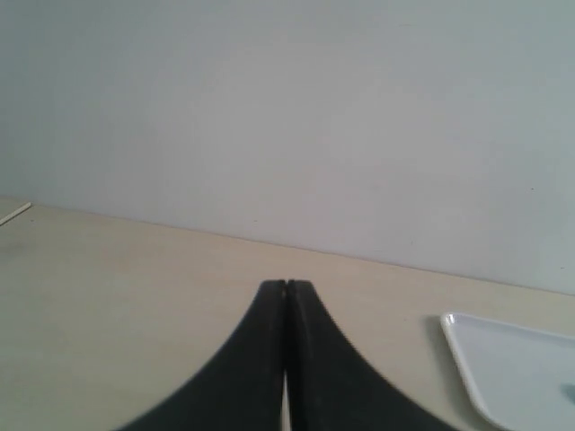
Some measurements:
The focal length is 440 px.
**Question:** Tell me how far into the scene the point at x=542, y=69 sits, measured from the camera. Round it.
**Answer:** The point at x=542, y=69 sits about 58 centimetres away.

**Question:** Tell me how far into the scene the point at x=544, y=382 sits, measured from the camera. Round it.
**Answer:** The point at x=544, y=382 sits about 49 centimetres away.

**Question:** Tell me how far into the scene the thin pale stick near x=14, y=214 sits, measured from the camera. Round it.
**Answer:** The thin pale stick near x=14, y=214 sits about 66 centimetres away.

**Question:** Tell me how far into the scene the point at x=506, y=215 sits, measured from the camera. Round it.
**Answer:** The point at x=506, y=215 sits about 67 centimetres away.

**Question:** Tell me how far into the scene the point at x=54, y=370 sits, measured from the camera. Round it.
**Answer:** The point at x=54, y=370 sits about 39 centimetres away.

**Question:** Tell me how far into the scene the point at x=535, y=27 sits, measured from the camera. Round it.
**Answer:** The point at x=535, y=27 sits about 56 centimetres away.

